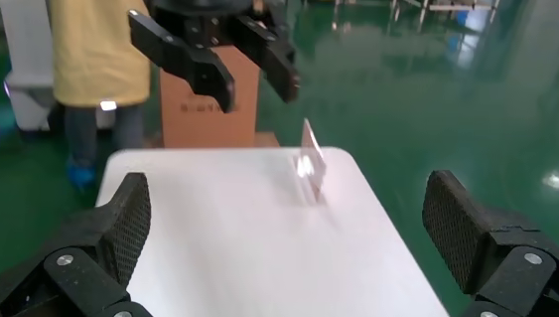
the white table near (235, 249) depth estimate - 29 inches
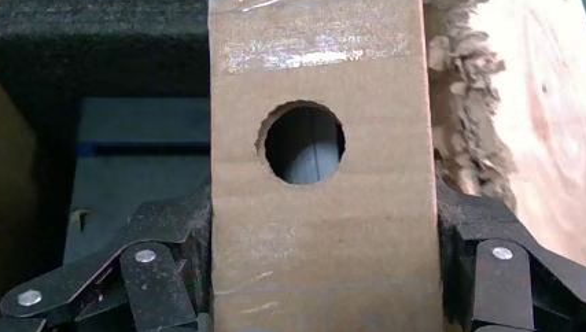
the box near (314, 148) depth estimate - 6 inches
